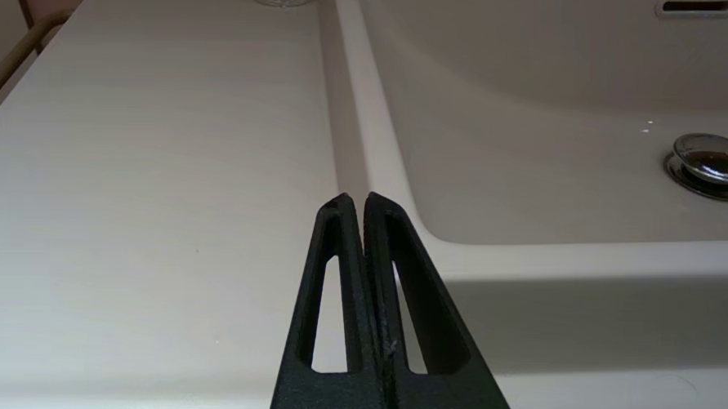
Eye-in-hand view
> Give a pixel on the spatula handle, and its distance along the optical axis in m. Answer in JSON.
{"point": null, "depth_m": null}
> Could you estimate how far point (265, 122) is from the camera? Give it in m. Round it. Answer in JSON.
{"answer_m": 0.35}
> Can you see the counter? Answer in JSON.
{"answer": true}
